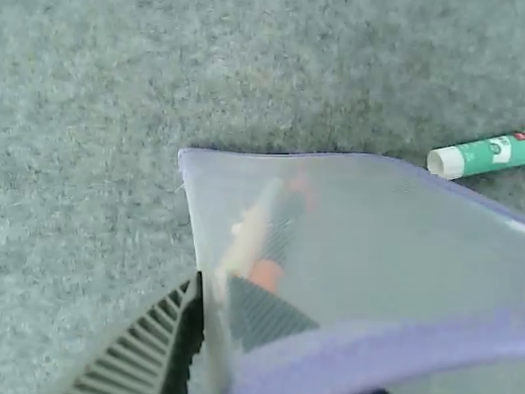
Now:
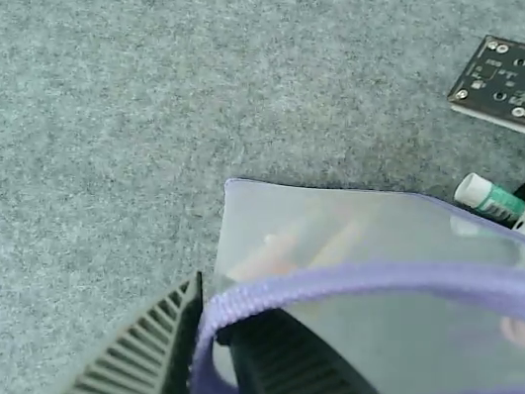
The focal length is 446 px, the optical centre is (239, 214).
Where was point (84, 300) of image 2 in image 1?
[23, 304]
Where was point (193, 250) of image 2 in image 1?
[135, 242]
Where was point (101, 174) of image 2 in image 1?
[23, 165]
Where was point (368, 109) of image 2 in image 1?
[314, 69]
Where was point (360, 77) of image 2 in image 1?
[304, 32]
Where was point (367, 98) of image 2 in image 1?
[312, 56]
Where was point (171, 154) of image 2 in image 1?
[100, 137]
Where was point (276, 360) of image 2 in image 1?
on the gripper
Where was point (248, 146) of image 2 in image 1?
[185, 121]
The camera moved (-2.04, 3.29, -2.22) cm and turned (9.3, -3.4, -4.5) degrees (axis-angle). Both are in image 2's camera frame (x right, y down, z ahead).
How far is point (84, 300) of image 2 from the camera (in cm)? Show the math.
Match in image 1: (23, 304)
Lens distortion: small
With the camera's turn undone = (23, 304) rotated by (-9.3, 3.4, 4.5) degrees = (37, 362)
Parallax in y = 362 - 300 = 62 px
Pixels from centre = 362 - 214 = 148 px
Depth = (focal length * move down - pixels from centre * move ahead) / parallax = (446 * 3.29 - 148 * (-2.22)) / 62 = (1467.34 - (-328.56)) / 62 = 1795.9 / 62 = 29.0 cm
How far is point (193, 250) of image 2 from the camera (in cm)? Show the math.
Match in image 1: (135, 242)
Lens distortion: small
With the camera's turn undone = (135, 242) rotated by (-9.3, 3.4, 4.5) degrees = (156, 308)
Parallax in y = 308 - 250 = 58 px
Pixels from centre = 308 - 214 = 94 px
Depth = (focal length * move down - pixels from centre * move ahead) / parallax = (446 * 3.29 - 94 * (-2.22)) / 58 = (1467.34 - (-208.68)) / 58 = 1676.02 / 58 = 28.9 cm
